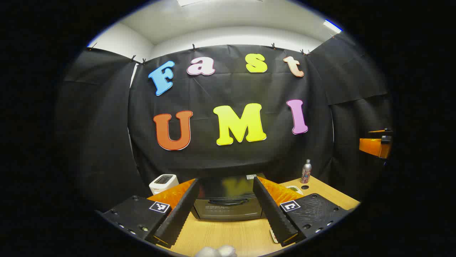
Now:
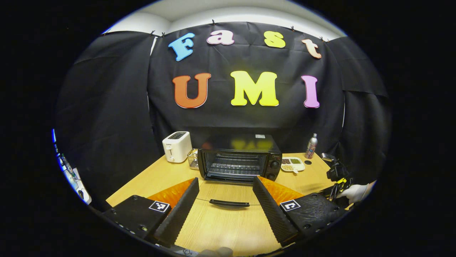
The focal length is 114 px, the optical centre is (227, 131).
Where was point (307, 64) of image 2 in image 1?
[291, 86]
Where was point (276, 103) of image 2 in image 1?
[264, 137]
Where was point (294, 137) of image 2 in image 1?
[286, 169]
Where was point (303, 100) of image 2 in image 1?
[291, 127]
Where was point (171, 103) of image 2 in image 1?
[154, 145]
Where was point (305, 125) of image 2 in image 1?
[296, 152]
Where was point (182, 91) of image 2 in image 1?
[164, 132]
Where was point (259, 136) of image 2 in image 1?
[251, 177]
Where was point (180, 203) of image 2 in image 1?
on the gripper
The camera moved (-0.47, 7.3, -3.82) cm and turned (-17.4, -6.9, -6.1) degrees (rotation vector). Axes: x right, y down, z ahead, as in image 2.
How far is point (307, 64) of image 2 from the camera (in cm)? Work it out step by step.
In image 1: (291, 86)
Lens distortion: too large to triangulate
Estimated depth: about 55.7 cm
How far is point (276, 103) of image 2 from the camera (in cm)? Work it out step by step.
In image 1: (264, 137)
Lens distortion: too large to triangulate
Estimated depth: about 69.2 cm
